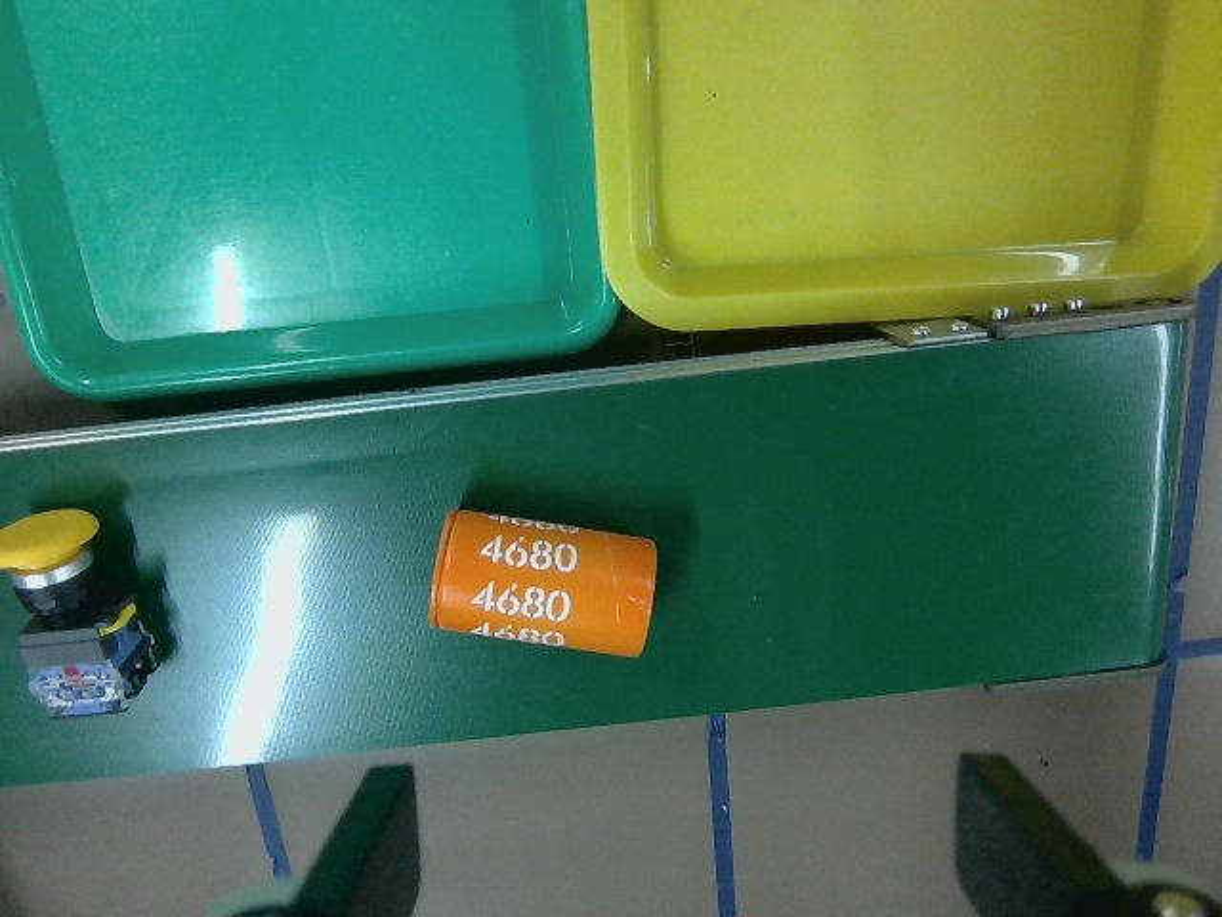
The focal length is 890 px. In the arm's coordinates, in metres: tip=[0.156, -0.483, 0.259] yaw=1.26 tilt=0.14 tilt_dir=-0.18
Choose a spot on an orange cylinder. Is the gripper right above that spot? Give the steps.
Orange cylinder: at (527, 581)
Spot straight below the gripper: (636, 482)
Gap right in the image ≈ -0.041 m
Gap up in the image ≈ -0.029 m
Image right, in the arm's axes = (cos(yaw), sin(yaw)) = (cos(1.26), sin(1.26)) = (0.306, 0.952)
Image up, in the arm's axes = (-sin(yaw), cos(yaw)) = (-0.952, 0.306)
Move = gap right · image right + gap up · image up = -0.041 · (0.306, 0.952) + (-0.029) · (-0.952, 0.306) = (0.015, -0.048) m
New position = tip + move = (0.156, -0.483) + (0.015, -0.048) = (0.171, -0.531) m
Distance to move = √(0.015² + (-0.048)²) = 0.050 m
Lined up (within 0.02 m)? 0.050 ≥ 0.02, so no
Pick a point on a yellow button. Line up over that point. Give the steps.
Yellow button: at (44, 539)
Spot straight below the gripper: (636, 482)
Gap right in the image ≈ -0.222 m
Gap up in the image ≈ -0.011 m
Image right, in the arm's axes = (cos(yaw), sin(yaw)) = (cos(1.26), sin(1.26)) = (0.306, 0.952)
Image up, in the arm's axes = (-sin(yaw), cos(yaw)) = (-0.952, 0.306)
Move = gap right · image right + gap up · image up = -0.222 · (0.306, 0.952) + (-0.011) · (-0.952, 0.306) = (-0.057, -0.215) m
New position = tip + move = (0.156, -0.483) + (-0.057, -0.215) = (0.099, -0.698) m
Distance to move = √((-0.057)² + (-0.215)²) = 0.222 m
Already lined up (within 0.02 m)? 0.222 ≥ 0.02, so no
